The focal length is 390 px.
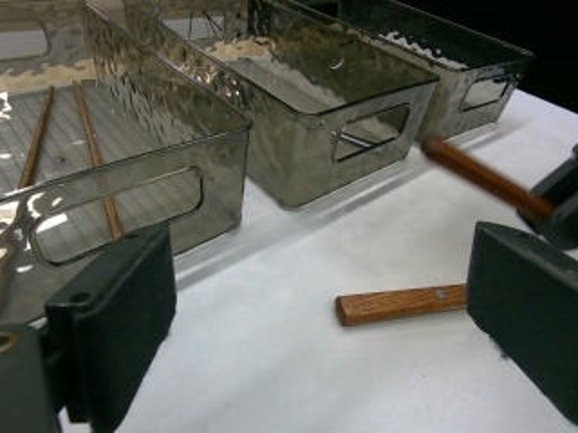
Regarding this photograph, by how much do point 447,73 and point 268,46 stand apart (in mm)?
216

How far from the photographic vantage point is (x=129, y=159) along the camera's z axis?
175mm

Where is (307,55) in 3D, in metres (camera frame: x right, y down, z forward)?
(0.020, -0.172, 0.416)

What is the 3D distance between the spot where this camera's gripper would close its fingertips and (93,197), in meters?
0.115

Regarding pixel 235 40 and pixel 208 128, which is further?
pixel 235 40

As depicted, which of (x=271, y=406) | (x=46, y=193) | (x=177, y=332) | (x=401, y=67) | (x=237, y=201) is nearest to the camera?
(x=46, y=193)

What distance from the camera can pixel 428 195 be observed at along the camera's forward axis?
32.2 centimetres

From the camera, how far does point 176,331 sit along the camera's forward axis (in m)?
0.201

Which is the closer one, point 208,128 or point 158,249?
point 158,249

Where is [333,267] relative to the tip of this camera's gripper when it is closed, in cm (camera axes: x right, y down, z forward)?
(1.8, 2.5, 13.5)

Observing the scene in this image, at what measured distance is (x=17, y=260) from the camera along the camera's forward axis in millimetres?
166

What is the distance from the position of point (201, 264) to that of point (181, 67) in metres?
0.173

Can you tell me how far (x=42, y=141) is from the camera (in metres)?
0.302

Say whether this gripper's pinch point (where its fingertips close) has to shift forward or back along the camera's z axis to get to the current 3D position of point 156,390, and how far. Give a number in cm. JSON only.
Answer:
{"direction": "forward", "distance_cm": 6.4}

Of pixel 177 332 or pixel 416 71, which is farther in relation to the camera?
pixel 416 71

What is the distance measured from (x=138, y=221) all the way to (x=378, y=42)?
0.269 meters

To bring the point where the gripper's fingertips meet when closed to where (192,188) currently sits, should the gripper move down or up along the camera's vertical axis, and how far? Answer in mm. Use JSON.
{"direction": "up", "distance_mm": 28}

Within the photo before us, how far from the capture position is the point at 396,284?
0.803ft

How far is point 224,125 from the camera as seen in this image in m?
0.235

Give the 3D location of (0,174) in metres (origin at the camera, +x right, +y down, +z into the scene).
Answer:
(-0.199, -0.029, 0.270)

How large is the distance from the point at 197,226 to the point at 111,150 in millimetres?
127

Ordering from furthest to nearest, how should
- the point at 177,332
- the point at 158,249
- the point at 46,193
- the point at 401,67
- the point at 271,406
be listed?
the point at 401,67 > the point at 177,332 > the point at 271,406 > the point at 46,193 > the point at 158,249

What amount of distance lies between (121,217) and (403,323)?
18.6 cm

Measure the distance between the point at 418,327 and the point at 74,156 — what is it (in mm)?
269

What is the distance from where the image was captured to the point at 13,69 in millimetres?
345

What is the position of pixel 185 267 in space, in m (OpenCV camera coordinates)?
(-0.061, 0.030, 0.232)

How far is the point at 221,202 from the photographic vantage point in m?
0.235
